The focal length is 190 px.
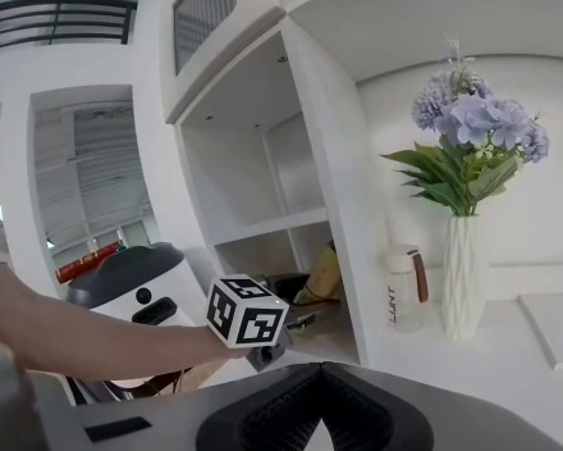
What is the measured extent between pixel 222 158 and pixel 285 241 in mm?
259

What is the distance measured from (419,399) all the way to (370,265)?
0.754ft

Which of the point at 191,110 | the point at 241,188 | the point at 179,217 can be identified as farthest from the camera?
the point at 179,217

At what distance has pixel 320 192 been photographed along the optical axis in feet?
1.590

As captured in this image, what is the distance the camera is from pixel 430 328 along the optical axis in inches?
9.78

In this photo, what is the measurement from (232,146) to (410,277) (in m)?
0.452

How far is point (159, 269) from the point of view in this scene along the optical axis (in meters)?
0.657

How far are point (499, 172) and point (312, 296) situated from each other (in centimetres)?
30.9

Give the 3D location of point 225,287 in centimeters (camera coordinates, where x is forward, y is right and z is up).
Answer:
(23.0, -7.0, -7.3)

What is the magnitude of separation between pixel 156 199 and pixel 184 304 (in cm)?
81.5

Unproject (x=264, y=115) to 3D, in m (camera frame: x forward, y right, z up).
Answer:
(0.429, -0.046, 0.245)

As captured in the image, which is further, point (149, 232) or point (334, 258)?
point (149, 232)

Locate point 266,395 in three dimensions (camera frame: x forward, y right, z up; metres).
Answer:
(0.060, -0.010, -0.066)

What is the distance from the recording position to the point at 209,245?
1.268 ft

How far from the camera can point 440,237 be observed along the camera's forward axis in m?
0.306

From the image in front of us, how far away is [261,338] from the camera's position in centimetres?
22.6

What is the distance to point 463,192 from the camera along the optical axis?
16.5 cm

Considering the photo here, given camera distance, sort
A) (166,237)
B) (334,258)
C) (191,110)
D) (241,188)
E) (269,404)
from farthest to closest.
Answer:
1. (166,237)
2. (241,188)
3. (191,110)
4. (334,258)
5. (269,404)

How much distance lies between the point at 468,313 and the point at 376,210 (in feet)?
0.760

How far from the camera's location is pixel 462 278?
183mm

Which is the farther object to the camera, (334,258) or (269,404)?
(334,258)

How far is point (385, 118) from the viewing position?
1.122 feet

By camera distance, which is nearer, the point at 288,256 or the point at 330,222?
the point at 330,222
